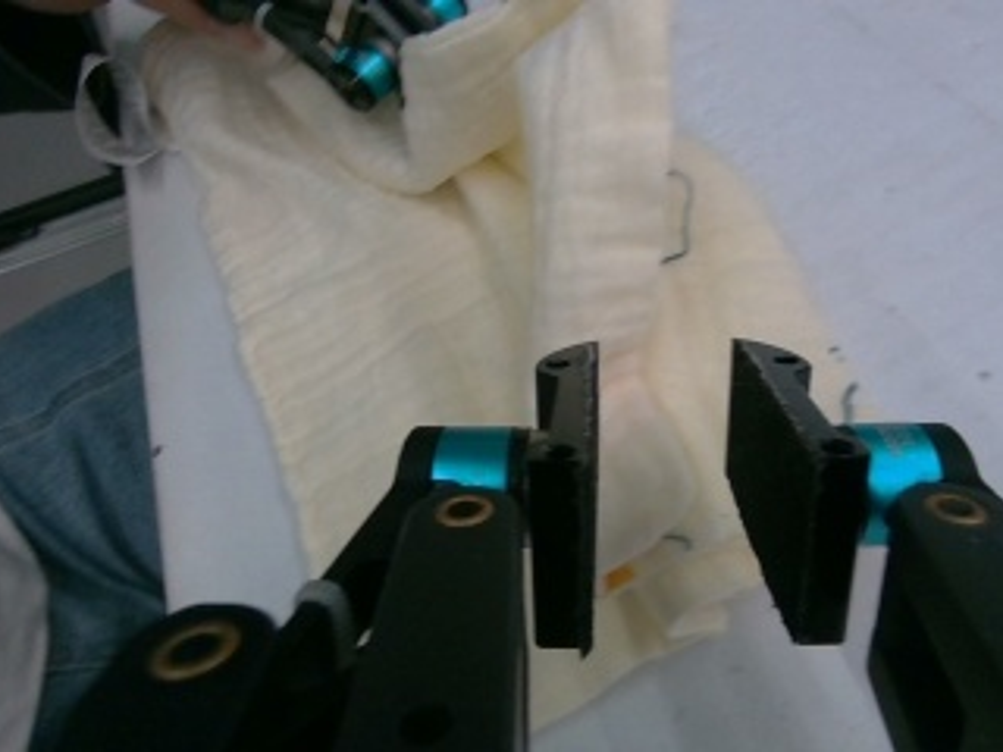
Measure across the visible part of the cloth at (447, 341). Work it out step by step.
Physical size: about 15.1 cm
Endpoints: (263, 405), (770, 232)
Apparent size = sqrt((770 - 263)^2 + (405 - 232)^2) = 536 px
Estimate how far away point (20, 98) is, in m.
0.264
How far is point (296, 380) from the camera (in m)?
0.192
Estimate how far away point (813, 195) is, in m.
0.200
